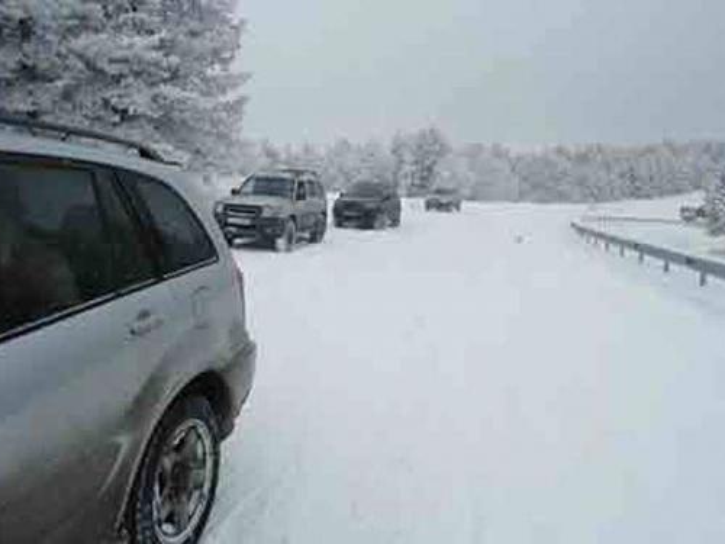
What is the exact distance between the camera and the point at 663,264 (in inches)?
745

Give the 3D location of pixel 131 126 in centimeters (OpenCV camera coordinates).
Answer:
(-669, -420, 2150)

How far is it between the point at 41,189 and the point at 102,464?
1065mm

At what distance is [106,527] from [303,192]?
61.9ft

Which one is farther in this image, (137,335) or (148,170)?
(148,170)

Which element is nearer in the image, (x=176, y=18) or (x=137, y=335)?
(x=137, y=335)

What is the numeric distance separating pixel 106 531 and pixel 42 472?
0.55 meters

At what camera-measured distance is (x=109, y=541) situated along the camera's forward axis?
116 inches

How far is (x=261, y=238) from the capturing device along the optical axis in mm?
18995

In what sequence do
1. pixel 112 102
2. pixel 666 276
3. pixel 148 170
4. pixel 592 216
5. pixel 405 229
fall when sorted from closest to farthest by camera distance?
1. pixel 148 170
2. pixel 666 276
3. pixel 112 102
4. pixel 405 229
5. pixel 592 216

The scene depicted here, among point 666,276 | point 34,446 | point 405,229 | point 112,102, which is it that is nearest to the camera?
point 34,446

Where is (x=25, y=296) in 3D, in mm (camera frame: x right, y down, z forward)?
(-1153, 84, 2553)

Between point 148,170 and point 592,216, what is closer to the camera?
point 148,170

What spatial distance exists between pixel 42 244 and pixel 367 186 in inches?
1148

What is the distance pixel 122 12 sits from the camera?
856 inches

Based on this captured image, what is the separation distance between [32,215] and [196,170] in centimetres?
2206

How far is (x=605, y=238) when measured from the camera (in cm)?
2484

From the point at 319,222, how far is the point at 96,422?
1994cm

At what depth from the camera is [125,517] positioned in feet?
10.4

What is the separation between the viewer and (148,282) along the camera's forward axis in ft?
11.1

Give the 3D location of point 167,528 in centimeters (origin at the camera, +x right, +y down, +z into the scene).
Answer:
(-91, 120, 348)

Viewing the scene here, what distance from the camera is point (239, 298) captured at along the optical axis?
14.6ft

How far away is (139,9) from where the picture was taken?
21.8 metres
